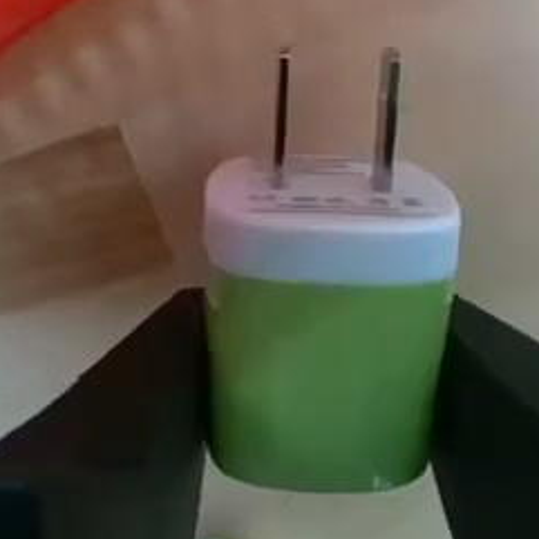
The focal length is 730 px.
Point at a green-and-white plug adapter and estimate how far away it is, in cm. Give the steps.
Location: (329, 229)
Endpoints: (215, 270), (455, 270)
Apparent size = 455 − 215 = 240 px
Real size ≈ 2.7 cm
Distance from the camera = focal length × real size / apparent size = 730 × 2.7 / 240 = 8.2 cm
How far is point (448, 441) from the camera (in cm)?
8.8
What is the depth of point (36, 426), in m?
0.065
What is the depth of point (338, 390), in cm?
8.3
